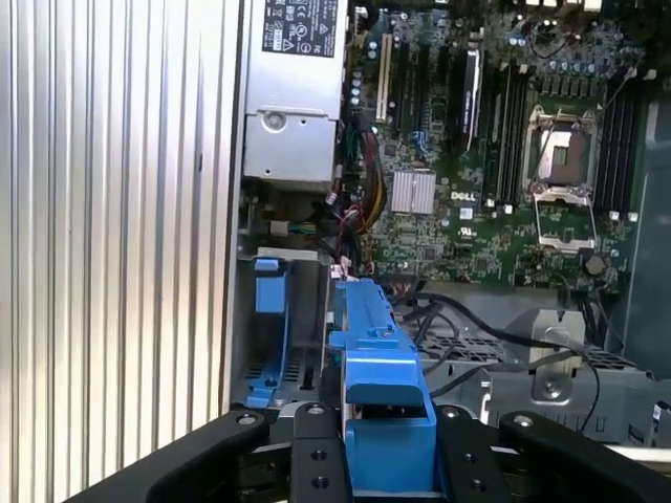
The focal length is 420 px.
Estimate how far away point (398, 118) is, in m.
0.437
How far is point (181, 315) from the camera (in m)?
0.489
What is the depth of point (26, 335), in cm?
49.3
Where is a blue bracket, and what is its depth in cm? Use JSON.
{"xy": [271, 271], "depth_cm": 31.6}
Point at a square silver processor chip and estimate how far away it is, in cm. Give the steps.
Pixel: (413, 193)
Edge pixels: (393, 191), (434, 193)
Apparent size = sqrt((434 - 393)^2 + (193 - 191)^2) = 41 px
Actual size: about 4.5 cm
Distance = focal length * actual size / apparent size = 420 * 4.5 / 41 = 46.1 cm
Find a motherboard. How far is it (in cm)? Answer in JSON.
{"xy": [509, 112], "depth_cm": 44.4}
